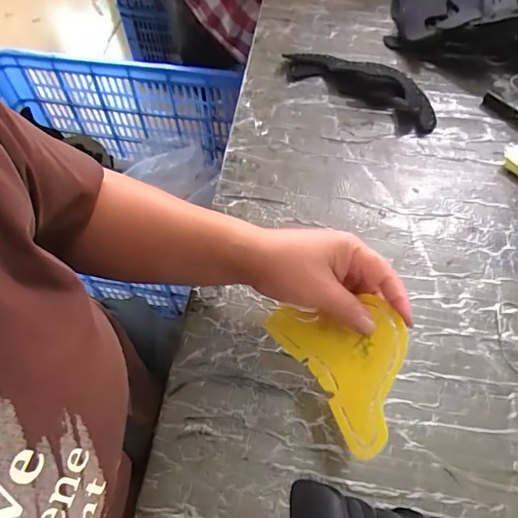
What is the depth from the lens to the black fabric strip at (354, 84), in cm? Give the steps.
Opposite edges: (281, 55), (437, 121)
Real size across the view ≈ 21.7 cm
Apparent size = √((437 - 281)² + (121 - 55)²) = 169 px
Focal length ≈ 460 px
Distance from the camera = focal length × real size / apparent size = 460 × 21.7 / 169 = 59.1 cm
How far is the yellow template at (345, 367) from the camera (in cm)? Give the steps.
Opposite edges: (279, 307), (380, 452)
Real size across the view ≈ 13.9 cm
Apparent size = √((380 - 279)² + (452 - 307)²) = 177 px
Distance from the camera = focal length × real size / apparent size = 460 × 13.9 / 177 = 36.1 cm
